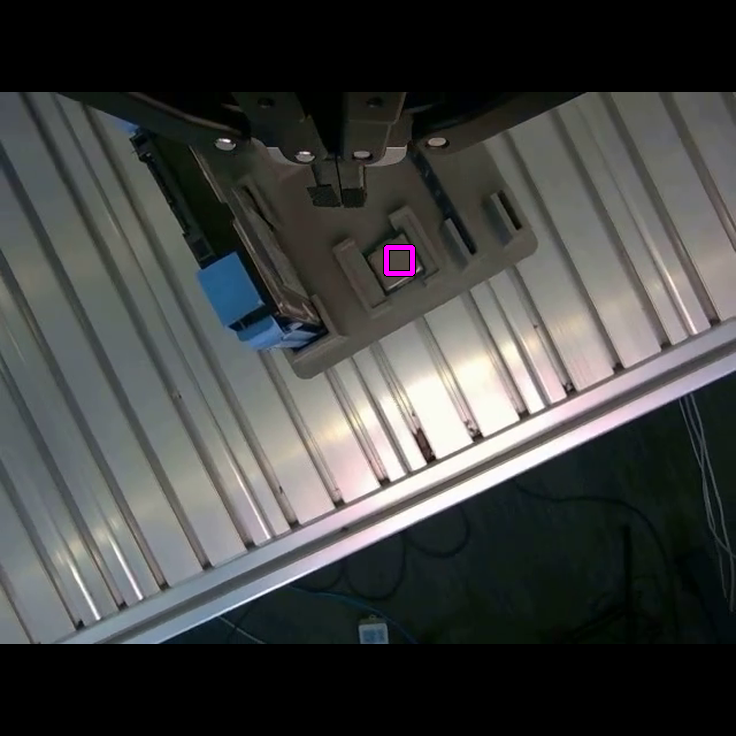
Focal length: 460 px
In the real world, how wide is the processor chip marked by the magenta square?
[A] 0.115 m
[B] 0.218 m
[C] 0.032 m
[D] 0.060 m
[C]
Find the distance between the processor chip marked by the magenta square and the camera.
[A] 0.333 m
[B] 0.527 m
[A]
